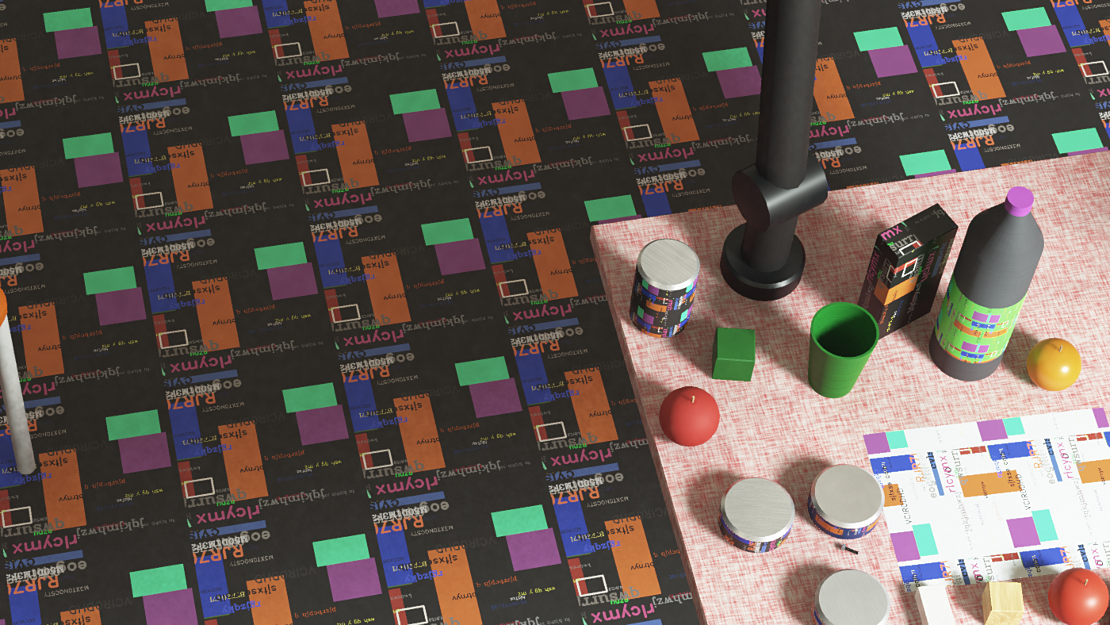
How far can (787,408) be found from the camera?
10.095 feet

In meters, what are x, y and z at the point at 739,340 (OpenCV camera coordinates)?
(0.217, 0.033, 3.071)

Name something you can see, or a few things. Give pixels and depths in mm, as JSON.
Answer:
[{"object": "bottle", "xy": [987, 289], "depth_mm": 2959}]

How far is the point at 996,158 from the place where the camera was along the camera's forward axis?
177.02 inches

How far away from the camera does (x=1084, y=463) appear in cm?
306.1

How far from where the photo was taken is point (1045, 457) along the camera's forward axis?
120.58 inches

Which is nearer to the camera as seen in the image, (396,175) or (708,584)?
(708,584)

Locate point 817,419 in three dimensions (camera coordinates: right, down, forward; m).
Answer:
(0.310, 0.126, 3.071)

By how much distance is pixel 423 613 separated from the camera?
3.932 meters

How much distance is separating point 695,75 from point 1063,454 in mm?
1635

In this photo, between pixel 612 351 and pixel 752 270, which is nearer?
pixel 752 270

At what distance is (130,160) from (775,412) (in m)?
1.661

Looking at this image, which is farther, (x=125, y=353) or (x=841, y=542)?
(x=125, y=353)

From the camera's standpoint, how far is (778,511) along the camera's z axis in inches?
116.41

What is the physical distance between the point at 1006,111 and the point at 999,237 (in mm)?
1695

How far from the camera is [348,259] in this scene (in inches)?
168.71

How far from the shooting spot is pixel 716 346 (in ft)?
10.062

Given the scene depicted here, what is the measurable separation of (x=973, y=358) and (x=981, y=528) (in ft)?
0.680
